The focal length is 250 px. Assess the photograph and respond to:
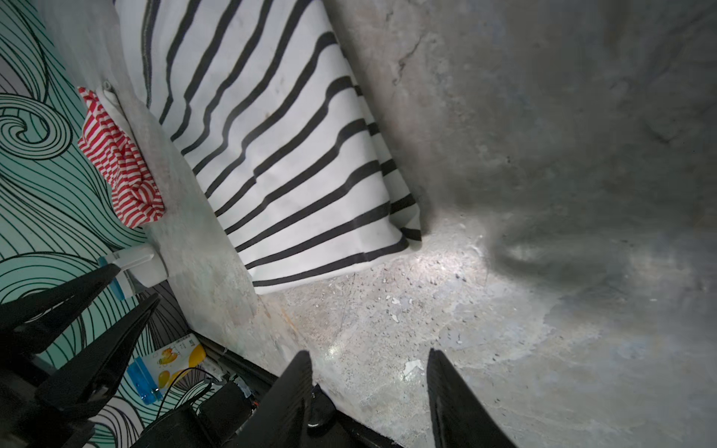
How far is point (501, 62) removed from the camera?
0.087m

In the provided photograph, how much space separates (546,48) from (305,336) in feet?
0.847

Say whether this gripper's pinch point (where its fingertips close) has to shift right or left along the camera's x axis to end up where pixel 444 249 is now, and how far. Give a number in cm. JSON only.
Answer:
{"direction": "right", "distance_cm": 3.9}

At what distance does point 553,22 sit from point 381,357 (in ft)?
0.624

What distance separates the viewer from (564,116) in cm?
8.2

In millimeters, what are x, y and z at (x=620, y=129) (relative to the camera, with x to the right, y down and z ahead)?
(76, -26, 76)

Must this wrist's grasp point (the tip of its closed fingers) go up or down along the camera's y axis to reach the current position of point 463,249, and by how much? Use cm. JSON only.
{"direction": "up", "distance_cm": 3.8}

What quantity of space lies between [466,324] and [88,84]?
2.109 ft

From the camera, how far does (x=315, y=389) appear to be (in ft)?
0.864

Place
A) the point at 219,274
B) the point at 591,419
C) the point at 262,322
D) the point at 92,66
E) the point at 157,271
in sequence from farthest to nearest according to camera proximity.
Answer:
1. the point at 157,271
2. the point at 92,66
3. the point at 219,274
4. the point at 262,322
5. the point at 591,419

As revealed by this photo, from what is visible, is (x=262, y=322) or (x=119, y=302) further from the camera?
(x=119, y=302)

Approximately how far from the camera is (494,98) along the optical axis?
92 millimetres

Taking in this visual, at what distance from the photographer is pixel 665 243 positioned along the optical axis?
0.078 meters

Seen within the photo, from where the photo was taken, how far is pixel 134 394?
1.757 feet

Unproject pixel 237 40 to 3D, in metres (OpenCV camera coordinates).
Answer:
(-0.068, -0.088, 0.132)

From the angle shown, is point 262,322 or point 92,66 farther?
point 92,66

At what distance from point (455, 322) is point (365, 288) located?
0.059 metres

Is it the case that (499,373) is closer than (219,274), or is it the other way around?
(499,373)

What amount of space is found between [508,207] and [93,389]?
288mm

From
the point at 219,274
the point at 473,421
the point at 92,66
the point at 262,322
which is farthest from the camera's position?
the point at 92,66

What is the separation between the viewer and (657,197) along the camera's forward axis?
0.076 m

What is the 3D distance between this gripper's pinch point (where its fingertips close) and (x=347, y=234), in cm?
6.9

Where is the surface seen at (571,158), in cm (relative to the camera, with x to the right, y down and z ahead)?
(6.8, -2.0, 8.4)

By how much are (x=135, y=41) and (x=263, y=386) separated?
0.390 meters

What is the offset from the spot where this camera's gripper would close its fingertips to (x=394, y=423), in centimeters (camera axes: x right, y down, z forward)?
(2.3, 10.1, 10.7)

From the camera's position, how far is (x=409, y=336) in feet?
0.523

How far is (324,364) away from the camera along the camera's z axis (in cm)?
24.2
